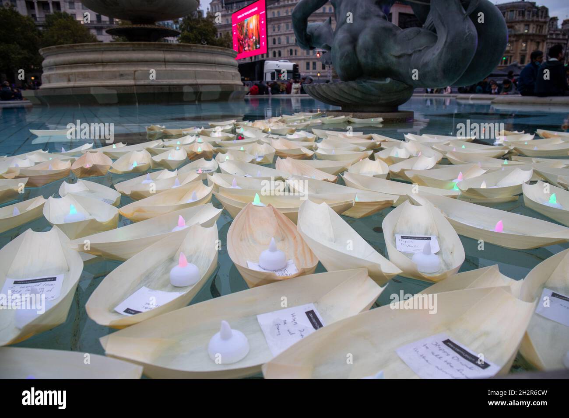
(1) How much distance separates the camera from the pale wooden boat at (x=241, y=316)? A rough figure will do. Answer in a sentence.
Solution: The pale wooden boat at (x=241, y=316) is at a depth of 448 mm.
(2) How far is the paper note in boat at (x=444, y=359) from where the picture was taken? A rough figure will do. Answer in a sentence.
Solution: In this image, the depth of the paper note in boat at (x=444, y=359) is roughly 411 mm.
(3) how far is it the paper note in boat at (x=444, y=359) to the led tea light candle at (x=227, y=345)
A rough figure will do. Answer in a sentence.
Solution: The estimated distance from the led tea light candle at (x=227, y=345) to the paper note in boat at (x=444, y=359) is 206 mm.
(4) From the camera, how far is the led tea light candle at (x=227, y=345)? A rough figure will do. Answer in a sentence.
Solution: The led tea light candle at (x=227, y=345) sits 409 mm from the camera.
